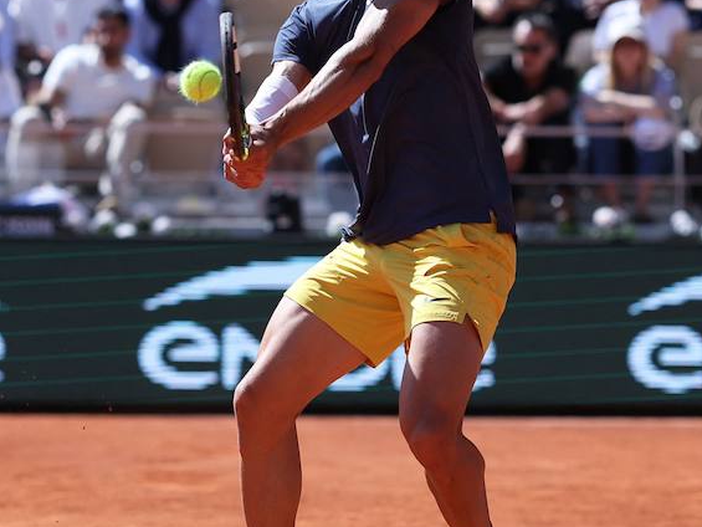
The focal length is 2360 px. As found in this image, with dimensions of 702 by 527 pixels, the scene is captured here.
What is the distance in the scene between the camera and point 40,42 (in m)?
15.5

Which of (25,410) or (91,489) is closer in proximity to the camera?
(91,489)

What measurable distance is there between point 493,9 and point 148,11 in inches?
87.8

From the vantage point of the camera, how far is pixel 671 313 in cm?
1374

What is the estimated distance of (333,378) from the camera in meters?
6.19

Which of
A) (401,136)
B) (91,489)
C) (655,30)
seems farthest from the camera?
(655,30)

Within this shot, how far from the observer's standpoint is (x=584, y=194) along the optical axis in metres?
13.7

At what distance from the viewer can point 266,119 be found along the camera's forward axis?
5.87 m

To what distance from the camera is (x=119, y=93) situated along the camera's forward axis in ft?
47.1

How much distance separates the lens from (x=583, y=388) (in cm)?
1377

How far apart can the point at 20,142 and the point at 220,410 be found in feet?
6.32

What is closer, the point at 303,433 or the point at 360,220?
the point at 360,220

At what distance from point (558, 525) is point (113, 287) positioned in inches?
182

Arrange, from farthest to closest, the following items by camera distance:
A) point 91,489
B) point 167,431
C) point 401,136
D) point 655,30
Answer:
point 655,30, point 167,431, point 91,489, point 401,136

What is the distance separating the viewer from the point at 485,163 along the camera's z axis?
615 cm

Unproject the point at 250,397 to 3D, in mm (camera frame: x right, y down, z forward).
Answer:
(-262, 348, 6154)

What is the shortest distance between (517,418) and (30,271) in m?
2.95

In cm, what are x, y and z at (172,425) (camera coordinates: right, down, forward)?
(-99, 90, 1305)

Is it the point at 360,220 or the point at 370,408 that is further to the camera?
the point at 370,408

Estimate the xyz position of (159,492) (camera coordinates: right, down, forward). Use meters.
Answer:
(-0.84, 1.01, 10.41)

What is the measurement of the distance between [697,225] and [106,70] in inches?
146

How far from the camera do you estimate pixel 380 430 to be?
13.1 metres

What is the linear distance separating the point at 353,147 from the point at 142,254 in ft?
24.2
